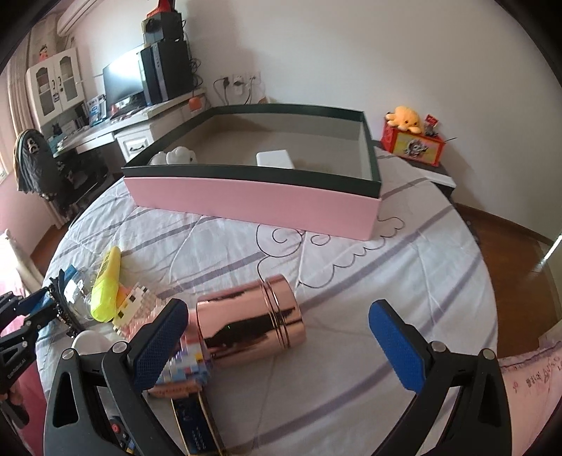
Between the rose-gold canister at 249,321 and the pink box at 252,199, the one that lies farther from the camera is the pink box.
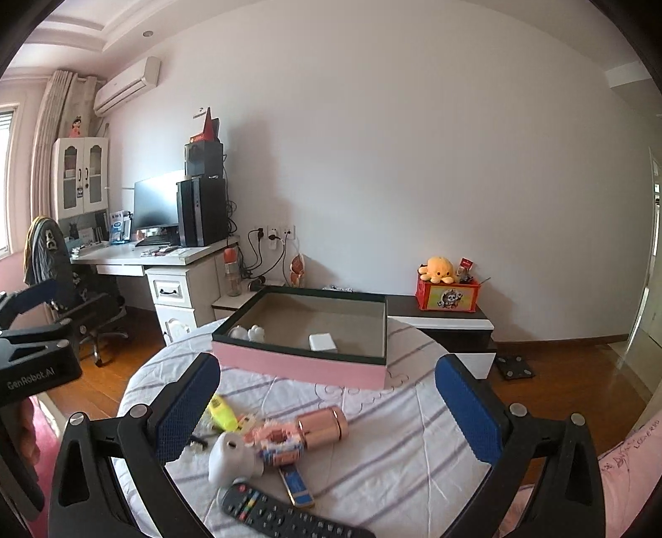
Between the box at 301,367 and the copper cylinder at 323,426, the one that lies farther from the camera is the box.
